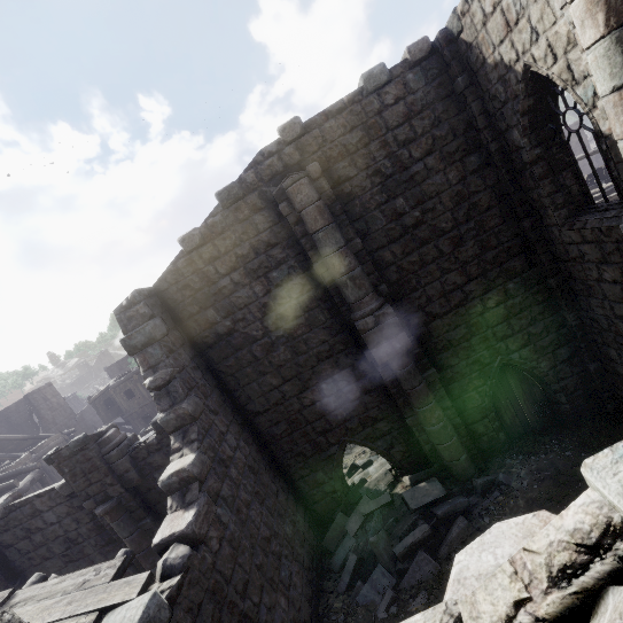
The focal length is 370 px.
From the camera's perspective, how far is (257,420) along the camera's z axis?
34.7 feet

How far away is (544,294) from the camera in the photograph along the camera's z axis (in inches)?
370

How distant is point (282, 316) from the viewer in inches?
391

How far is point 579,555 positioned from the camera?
3.86ft

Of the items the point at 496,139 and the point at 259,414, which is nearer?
the point at 496,139

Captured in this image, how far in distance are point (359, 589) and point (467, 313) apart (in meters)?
7.31

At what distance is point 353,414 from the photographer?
1041 cm

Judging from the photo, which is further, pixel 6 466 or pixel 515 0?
pixel 6 466

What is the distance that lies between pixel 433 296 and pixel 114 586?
8705mm

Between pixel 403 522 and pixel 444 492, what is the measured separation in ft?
4.46

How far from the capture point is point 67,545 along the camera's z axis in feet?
38.5

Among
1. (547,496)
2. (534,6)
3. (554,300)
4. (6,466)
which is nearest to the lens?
(534,6)

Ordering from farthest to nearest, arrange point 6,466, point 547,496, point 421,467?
point 6,466 → point 421,467 → point 547,496

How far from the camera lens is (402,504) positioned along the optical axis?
977cm

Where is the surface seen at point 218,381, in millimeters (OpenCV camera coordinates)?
(-2581, 1970, 10377)

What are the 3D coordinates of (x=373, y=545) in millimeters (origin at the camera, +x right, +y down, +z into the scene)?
(1541, 5815, 8876)

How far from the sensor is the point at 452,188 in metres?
9.09

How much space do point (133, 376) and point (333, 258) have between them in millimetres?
30731

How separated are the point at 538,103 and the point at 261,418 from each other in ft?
32.4

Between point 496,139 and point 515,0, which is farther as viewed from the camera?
point 496,139

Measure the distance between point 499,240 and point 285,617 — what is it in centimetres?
990

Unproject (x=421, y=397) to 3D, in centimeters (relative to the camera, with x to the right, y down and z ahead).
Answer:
(292, 229, 952)

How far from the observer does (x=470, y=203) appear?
9.12 metres
